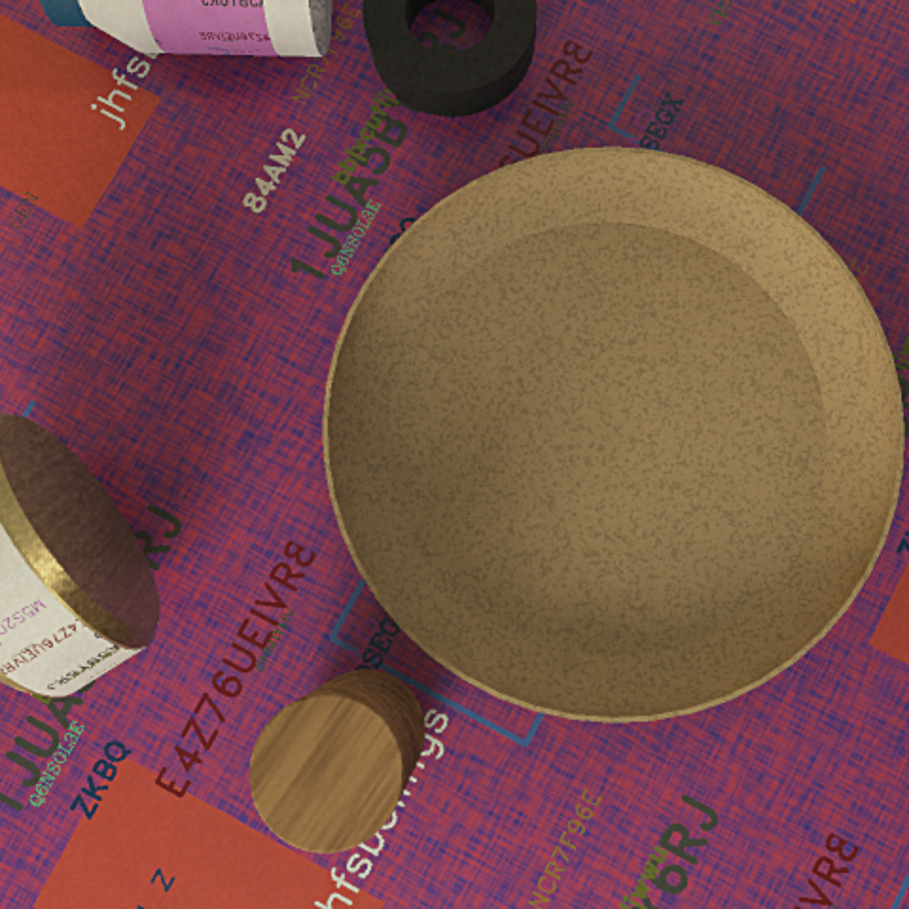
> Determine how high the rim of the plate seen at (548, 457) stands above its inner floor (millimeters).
21mm
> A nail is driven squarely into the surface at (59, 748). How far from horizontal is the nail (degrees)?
90 deg
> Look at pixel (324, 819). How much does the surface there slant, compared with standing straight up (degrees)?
90 deg
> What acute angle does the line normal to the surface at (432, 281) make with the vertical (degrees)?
28 deg
